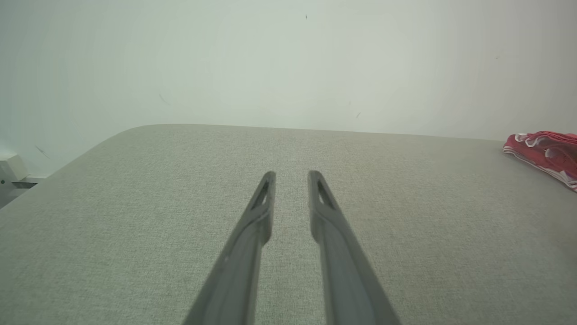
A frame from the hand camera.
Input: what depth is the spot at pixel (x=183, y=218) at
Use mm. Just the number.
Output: 255
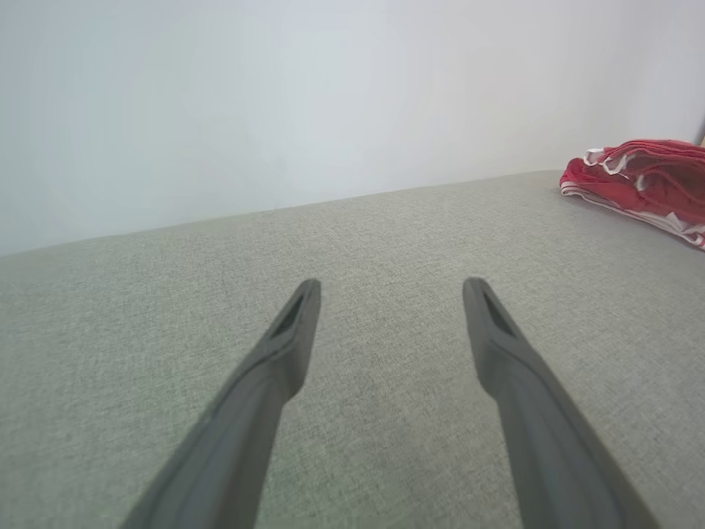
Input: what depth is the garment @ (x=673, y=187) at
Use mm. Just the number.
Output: 311
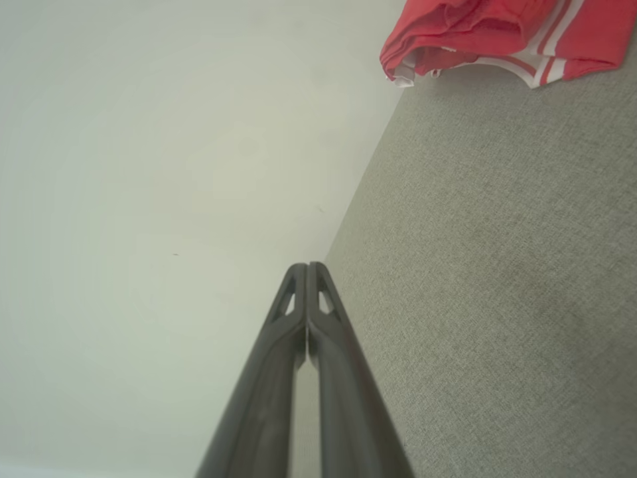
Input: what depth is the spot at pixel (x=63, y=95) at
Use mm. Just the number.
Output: 419
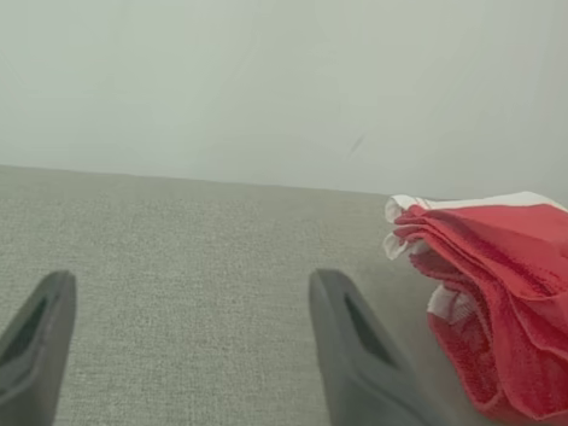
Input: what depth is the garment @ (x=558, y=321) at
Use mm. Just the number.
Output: 258
